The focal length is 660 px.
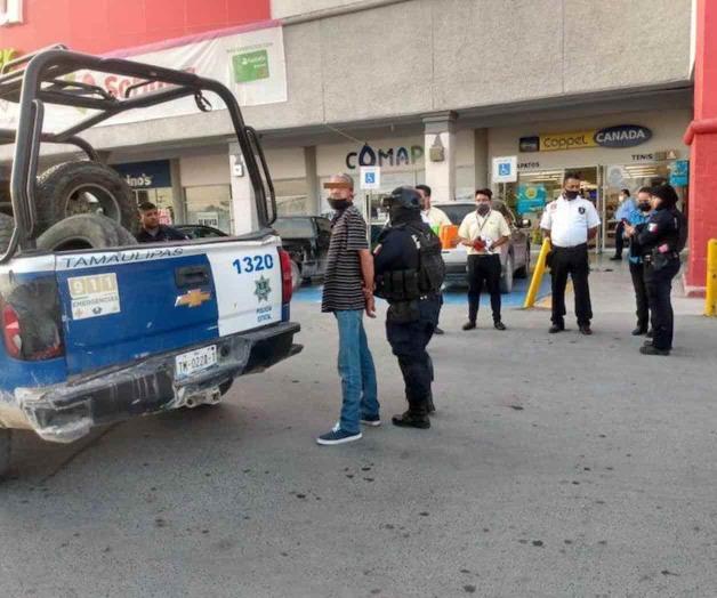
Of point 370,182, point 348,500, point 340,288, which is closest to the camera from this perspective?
point 348,500

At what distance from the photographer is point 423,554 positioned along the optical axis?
9.81ft

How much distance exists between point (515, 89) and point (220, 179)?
486 inches

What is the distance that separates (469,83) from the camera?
14266 mm

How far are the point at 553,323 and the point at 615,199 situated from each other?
11316 millimetres

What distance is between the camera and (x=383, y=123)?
16531mm

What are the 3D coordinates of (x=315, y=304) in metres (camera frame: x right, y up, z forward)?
(-0.71, -0.08, 10.88)

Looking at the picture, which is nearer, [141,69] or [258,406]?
[141,69]

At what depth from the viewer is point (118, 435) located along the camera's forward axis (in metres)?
4.65

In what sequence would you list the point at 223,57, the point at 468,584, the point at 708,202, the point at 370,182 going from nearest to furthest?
the point at 468,584, the point at 708,202, the point at 370,182, the point at 223,57

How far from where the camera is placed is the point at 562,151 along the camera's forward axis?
17844mm

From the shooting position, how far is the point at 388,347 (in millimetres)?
7242

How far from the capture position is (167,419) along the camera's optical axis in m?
4.96

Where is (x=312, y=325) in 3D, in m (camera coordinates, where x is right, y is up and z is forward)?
(-0.62, -0.36, 8.82)

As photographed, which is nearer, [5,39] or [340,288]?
[340,288]

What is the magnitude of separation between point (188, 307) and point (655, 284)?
4580 mm

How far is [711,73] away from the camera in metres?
9.24

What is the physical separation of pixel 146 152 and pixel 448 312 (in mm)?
15448

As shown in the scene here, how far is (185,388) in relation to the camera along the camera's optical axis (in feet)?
12.1

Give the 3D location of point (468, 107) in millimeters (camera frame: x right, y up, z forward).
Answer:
(2435, 4227, 14547)

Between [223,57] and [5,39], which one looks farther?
[5,39]

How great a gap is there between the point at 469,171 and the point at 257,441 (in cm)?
1536

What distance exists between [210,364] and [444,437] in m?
1.64
